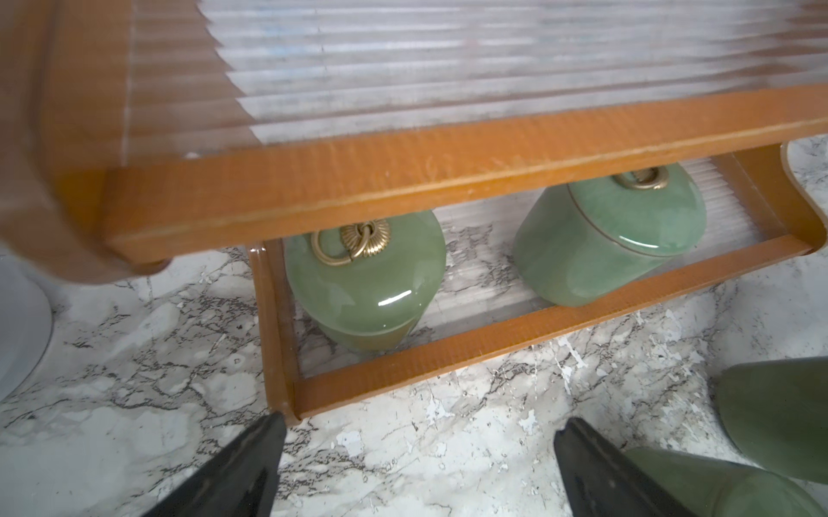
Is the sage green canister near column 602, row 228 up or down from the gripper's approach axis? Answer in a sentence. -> In the tool frame, pointing straight at the sage green canister near column 602, row 228 requires the gripper to move up.
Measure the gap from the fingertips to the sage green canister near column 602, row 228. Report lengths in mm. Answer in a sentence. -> Distance from the claw tips to the sage green canister near column 602, row 228 is estimated at 128 millimeters.
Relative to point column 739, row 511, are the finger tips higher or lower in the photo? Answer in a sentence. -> In the photo, the finger tips appear higher than point column 739, row 511.
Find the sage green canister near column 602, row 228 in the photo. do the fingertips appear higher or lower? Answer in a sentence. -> The fingertips are lower in the photo.
